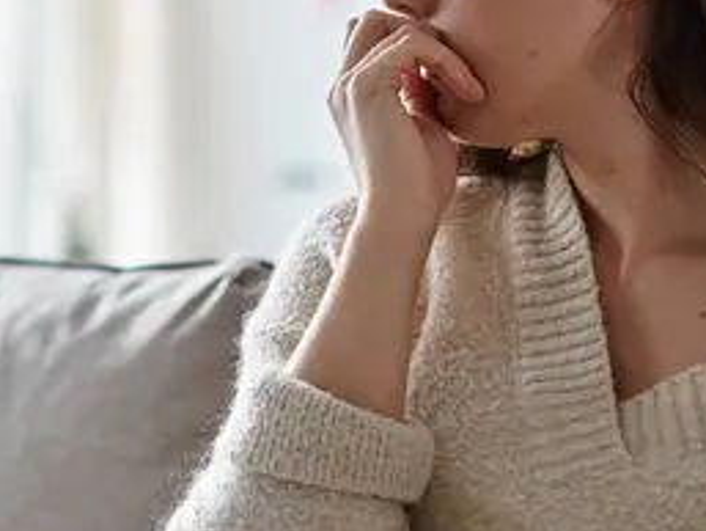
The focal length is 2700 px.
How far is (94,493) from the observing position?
220 centimetres

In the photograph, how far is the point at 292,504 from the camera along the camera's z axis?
179 cm

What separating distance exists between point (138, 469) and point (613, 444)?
518mm

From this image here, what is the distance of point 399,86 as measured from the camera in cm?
192

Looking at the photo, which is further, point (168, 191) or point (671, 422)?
point (168, 191)

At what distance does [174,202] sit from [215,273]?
88.1 inches

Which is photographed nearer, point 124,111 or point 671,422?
point 671,422

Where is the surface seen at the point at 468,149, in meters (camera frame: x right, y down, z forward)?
(0.09, -0.09, 2.02)

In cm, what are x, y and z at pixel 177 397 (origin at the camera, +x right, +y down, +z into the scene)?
(-14, 11, 220)

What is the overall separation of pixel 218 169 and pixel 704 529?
10.6ft

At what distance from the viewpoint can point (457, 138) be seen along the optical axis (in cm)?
194

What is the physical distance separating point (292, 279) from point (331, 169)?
9.64 ft

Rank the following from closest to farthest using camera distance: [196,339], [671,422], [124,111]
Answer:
1. [671,422]
2. [196,339]
3. [124,111]

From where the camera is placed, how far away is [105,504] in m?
2.20

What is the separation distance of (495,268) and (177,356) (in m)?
0.37

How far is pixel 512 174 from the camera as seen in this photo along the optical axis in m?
2.01

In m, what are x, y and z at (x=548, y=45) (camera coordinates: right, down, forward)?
(0.14, -0.15, 1.88)

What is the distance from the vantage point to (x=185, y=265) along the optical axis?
233cm

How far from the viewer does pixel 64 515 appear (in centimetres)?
221

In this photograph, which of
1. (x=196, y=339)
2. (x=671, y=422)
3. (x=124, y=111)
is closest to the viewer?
(x=671, y=422)

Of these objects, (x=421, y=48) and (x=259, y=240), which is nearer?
(x=421, y=48)

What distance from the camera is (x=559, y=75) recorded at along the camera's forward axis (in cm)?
189

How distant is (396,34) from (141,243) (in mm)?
2594
